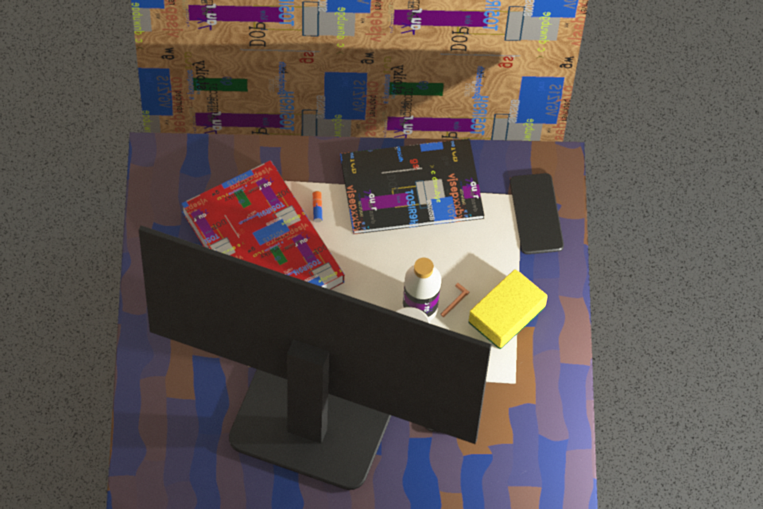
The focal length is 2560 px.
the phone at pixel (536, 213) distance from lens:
4.1 m.
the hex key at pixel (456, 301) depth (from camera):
4.0 m.
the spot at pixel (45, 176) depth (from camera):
4.9 m.
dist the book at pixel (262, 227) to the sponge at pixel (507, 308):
0.4 m.
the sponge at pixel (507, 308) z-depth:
4.0 m.
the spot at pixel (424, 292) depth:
3.9 m.
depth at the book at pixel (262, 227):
4.0 m.
